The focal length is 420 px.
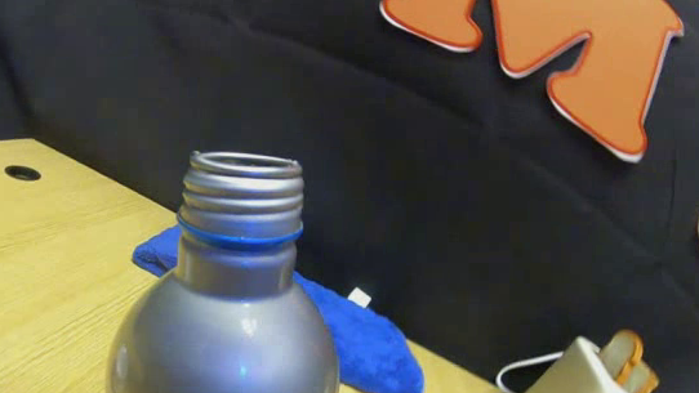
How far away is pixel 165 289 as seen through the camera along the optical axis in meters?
0.08

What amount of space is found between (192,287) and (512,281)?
0.48m

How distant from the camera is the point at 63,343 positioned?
212 millimetres

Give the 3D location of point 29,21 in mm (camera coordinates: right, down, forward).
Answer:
(-473, -366, 476)

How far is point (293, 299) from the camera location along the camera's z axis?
0.09m

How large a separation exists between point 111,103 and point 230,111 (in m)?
0.18

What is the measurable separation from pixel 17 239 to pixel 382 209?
39.4cm

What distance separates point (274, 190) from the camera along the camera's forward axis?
0.08 metres

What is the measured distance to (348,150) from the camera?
476 mm

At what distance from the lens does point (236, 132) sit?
48.8 cm

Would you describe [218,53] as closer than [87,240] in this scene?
No

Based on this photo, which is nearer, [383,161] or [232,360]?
[232,360]

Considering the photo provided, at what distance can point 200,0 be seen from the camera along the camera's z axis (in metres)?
0.45

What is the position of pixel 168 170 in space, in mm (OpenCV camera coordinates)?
(-237, -44, 513)

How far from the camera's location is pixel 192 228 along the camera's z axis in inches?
3.05

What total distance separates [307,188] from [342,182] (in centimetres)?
4.4

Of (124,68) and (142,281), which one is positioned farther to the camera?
(124,68)
